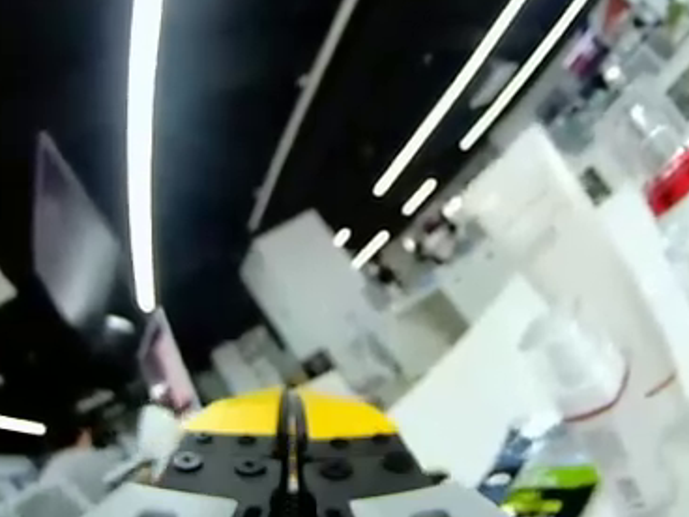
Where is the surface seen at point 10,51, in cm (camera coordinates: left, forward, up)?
(182.2, 138.4, 111.1)

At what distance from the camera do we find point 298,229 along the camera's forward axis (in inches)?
190.81

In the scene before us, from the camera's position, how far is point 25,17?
4.260 feet

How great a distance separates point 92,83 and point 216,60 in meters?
0.92

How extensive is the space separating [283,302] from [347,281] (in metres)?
0.78

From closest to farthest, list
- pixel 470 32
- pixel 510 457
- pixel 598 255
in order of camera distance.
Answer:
pixel 598 255 → pixel 510 457 → pixel 470 32

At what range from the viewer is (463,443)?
36.9 cm

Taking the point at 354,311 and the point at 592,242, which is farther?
the point at 354,311

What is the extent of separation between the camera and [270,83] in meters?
3.01

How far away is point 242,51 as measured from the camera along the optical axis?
8.405ft

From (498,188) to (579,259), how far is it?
5.4 cm

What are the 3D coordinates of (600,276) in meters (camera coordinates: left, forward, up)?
(-0.125, 0.165, -0.012)

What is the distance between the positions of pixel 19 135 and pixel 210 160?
1788 mm

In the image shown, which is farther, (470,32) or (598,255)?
(470,32)

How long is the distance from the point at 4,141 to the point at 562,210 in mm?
2871

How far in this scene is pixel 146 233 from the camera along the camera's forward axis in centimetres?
308.9

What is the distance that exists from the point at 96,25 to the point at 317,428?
8.162 feet

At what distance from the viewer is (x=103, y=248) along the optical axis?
2.315ft

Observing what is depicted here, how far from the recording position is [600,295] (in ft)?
0.54

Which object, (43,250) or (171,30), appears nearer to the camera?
(43,250)

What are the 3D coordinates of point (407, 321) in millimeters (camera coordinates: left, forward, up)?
(-582, 3619, -580)

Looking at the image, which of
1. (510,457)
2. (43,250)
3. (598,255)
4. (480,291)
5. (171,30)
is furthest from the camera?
(480,291)

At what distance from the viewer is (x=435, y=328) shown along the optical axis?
356.1cm
